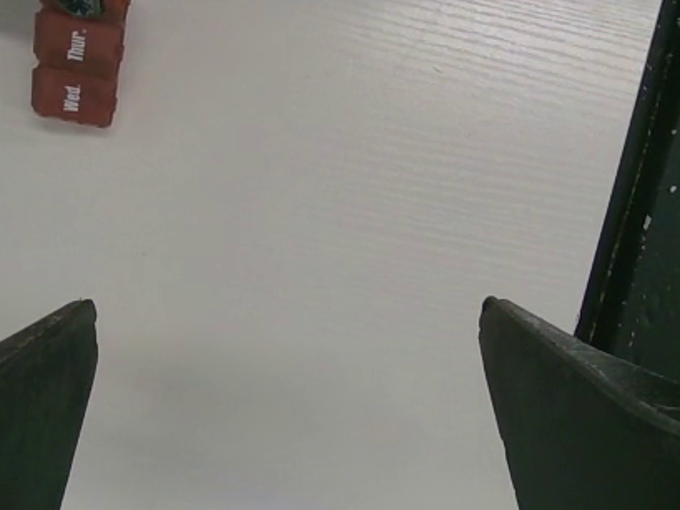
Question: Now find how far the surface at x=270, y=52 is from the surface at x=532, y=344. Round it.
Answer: roughly 25 cm

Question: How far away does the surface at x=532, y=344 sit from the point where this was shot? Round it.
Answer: roughly 12 cm

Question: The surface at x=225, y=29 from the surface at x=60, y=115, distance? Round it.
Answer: roughly 9 cm

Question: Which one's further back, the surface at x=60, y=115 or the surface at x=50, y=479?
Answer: the surface at x=60, y=115

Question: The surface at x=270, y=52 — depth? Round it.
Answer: roughly 33 cm

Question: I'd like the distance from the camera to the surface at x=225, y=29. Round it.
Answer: roughly 33 cm

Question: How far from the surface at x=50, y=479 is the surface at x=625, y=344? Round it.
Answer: roughly 30 cm

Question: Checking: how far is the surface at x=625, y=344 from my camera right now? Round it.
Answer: roughly 35 cm

